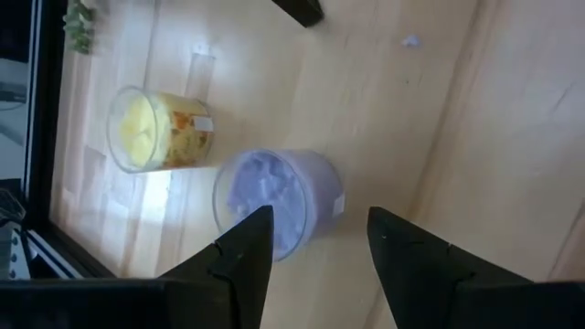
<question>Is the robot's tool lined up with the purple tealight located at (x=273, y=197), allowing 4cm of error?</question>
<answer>yep</answer>
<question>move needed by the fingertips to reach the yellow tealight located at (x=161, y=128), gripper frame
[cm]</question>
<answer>left by 8.5cm, up by 2.0cm, forward by 6.6cm</answer>
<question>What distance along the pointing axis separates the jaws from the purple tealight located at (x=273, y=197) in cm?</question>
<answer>approx. 2.4cm</answer>
